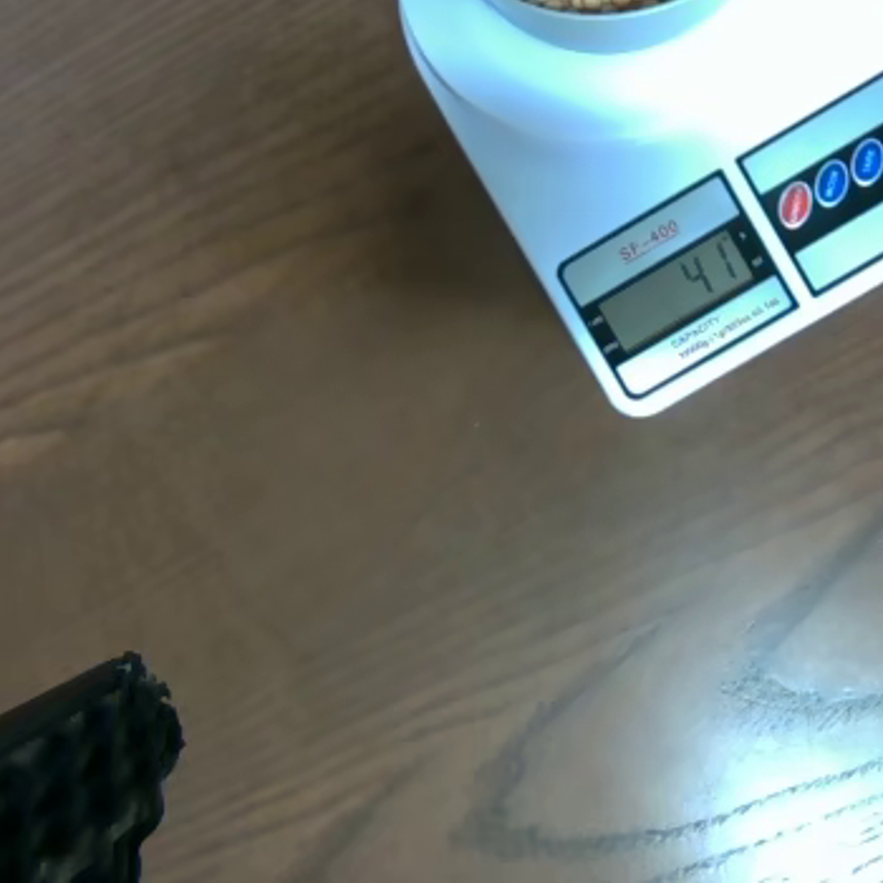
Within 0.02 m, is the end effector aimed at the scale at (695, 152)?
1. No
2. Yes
1
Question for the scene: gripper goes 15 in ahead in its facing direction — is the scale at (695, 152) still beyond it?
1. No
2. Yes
1
